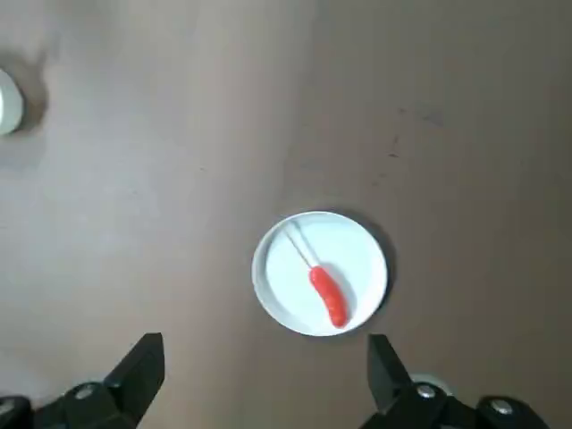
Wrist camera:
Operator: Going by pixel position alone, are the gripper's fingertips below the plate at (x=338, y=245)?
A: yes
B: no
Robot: A: yes
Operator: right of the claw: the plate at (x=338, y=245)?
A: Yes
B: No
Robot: A: Yes
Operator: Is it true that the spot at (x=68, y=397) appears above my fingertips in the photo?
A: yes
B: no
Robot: B: no
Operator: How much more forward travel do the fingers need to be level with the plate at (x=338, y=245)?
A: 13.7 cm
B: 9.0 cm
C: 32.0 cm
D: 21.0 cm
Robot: C: 32.0 cm
